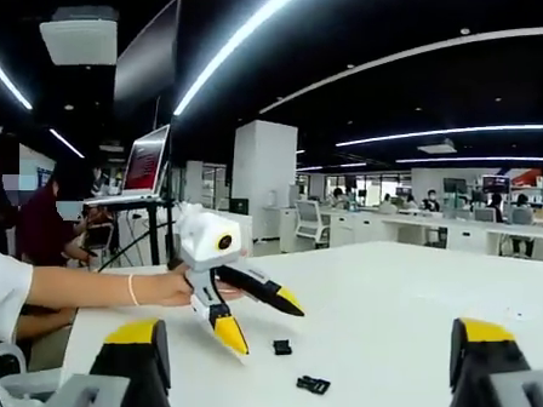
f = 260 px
| measured depth of the spot at 423,172 | 4.28 m |
| how much farther the spot at 508,125 is than the spot at 276,357 | 2.61 m |
| the spot at 479,190 camera range | 3.45 m |
| which nearer the spot at 230,377 or the spot at 210,179 | the spot at 230,377 |
| the spot at 232,58 distance from viewpoint | 3.13 m |
| Euclidean distance the spot at 210,179 to the spot at 232,58 | 3.05 m |
